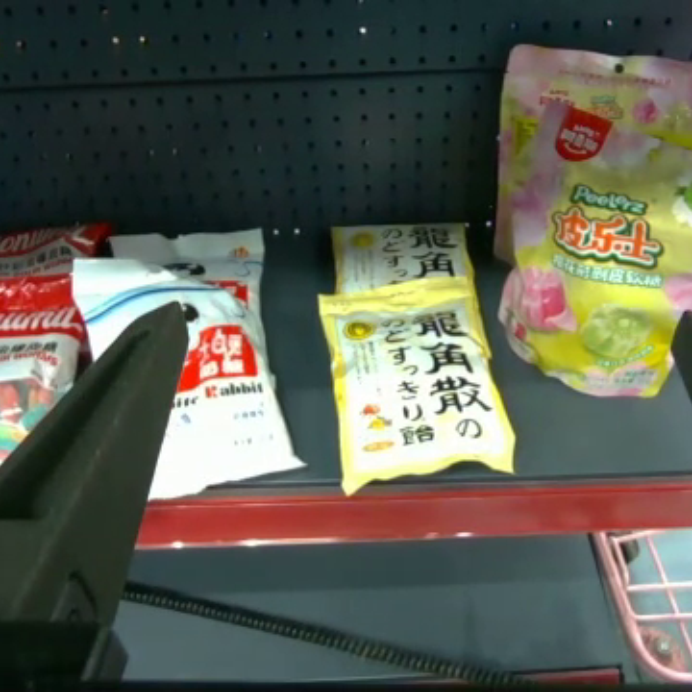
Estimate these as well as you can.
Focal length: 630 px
Because of the white packet at (227, 439), which side of the frame is the risky lane, right or left?
left
After an up-down flip of the picture, where would the yellow packet at (420, 404) sit relative to the white packet at (227, 439): right or left?
right
